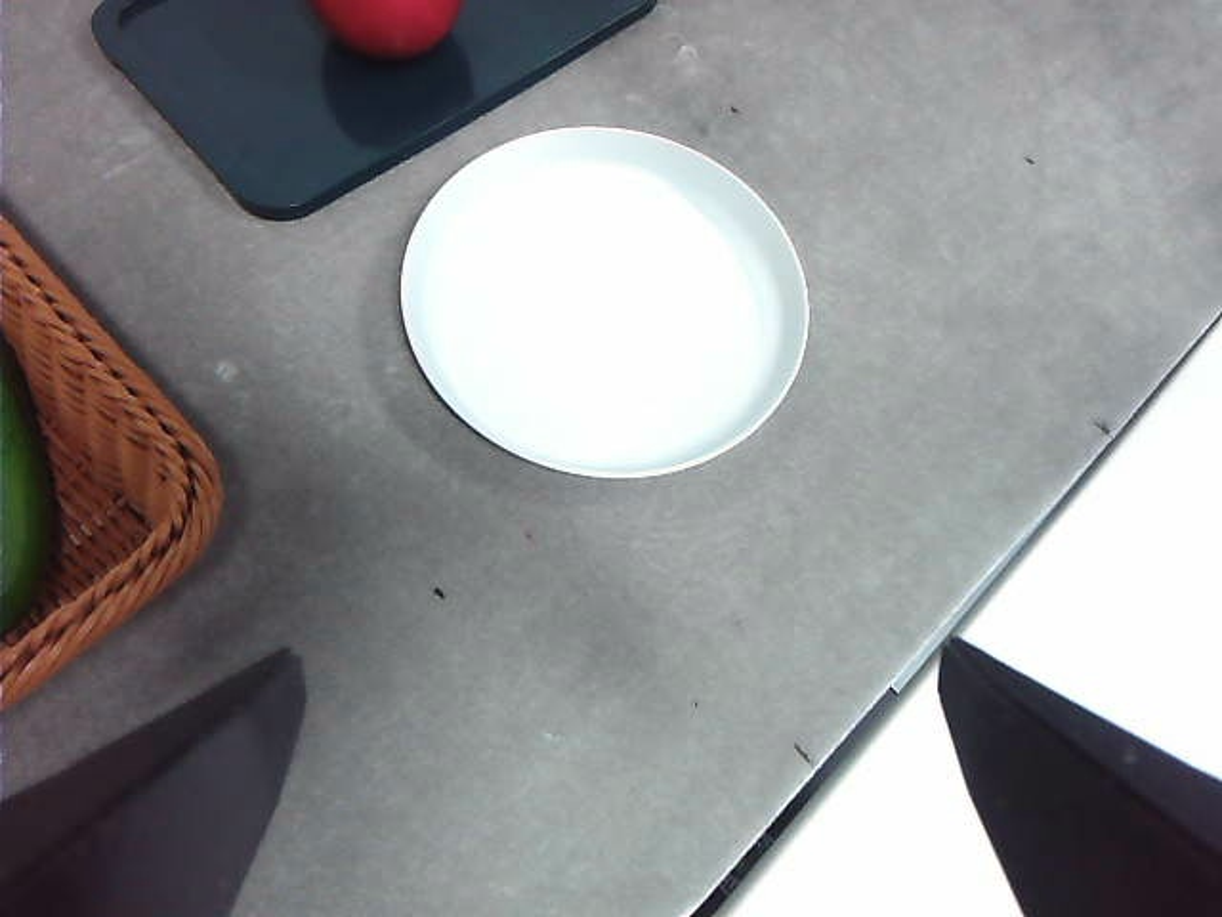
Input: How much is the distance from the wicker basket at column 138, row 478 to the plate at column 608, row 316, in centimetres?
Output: 21
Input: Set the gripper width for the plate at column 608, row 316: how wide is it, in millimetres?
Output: 188
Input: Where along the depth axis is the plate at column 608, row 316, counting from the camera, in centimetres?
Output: 41
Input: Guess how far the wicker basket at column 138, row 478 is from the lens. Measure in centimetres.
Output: 33
